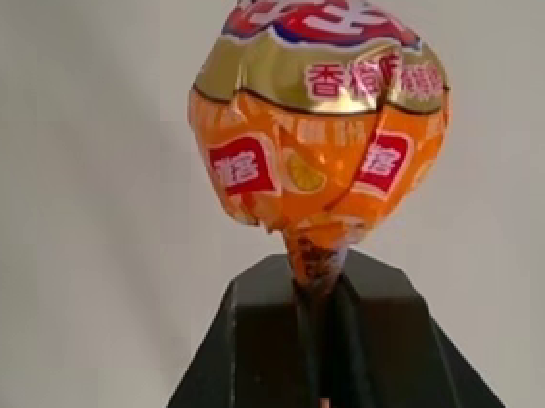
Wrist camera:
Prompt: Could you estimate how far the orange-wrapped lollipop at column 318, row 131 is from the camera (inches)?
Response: Roughly 3.1 inches.

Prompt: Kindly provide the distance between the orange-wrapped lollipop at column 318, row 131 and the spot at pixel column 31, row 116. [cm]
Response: Roughly 8.4 centimeters.

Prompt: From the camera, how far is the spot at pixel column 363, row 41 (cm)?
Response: Roughly 8.3 centimeters.

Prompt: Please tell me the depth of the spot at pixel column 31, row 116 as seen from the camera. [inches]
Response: Roughly 5.7 inches.

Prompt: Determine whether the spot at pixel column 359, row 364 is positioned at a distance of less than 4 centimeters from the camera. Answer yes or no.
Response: No.

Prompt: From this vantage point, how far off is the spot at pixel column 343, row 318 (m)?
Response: Roughly 0.082 meters.

